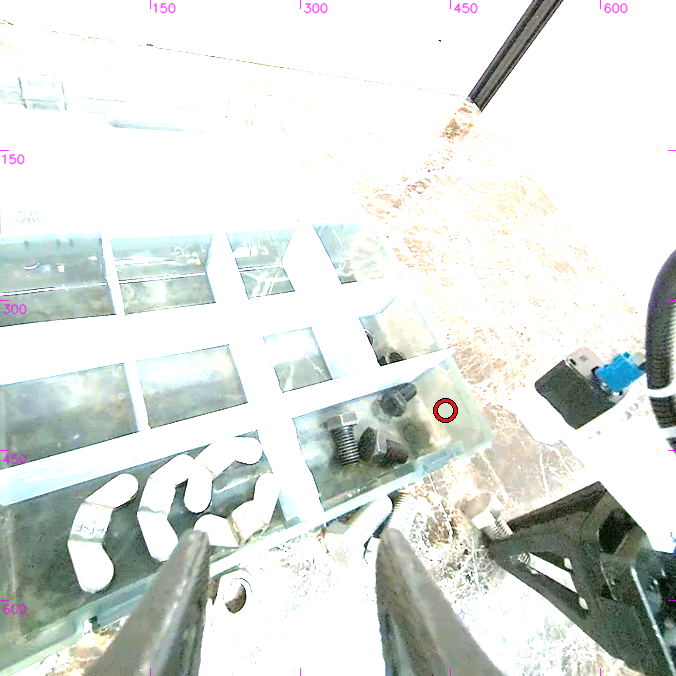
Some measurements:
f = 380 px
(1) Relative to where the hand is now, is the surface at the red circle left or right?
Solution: Hmm, right.
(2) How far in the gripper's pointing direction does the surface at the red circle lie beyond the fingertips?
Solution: 18.0 centimeters ahead.
